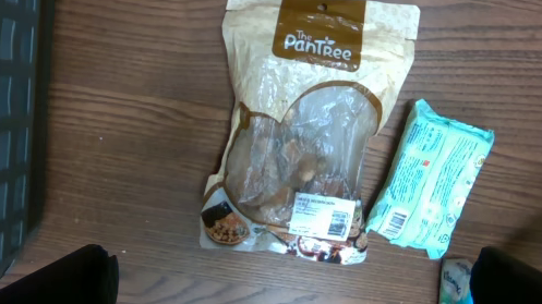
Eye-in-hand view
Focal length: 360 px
Query: What width must the gripper clear to close on the teal packet at [445, 146], in mm?
Result: Just about 71 millimeters.
Query: From the camera, how far is the beige Pantree snack pouch at [321, 51], in mm?
Result: 280 millimeters, roughly.
Query: Give me a length estimate for the teal packet at [445, 146]. In mm, please.
Result: I'd put the teal packet at [445, 146] at 118 millimeters.
Query: So how far away from us is the teal packet at [445, 146] in this picture, in mm?
Result: Close to 292 millimeters.
Query: Next, the distance between the beige Pantree snack pouch at [321, 51] and the teal packet at [445, 146]. In mm, please.
Result: They're about 129 millimeters apart.
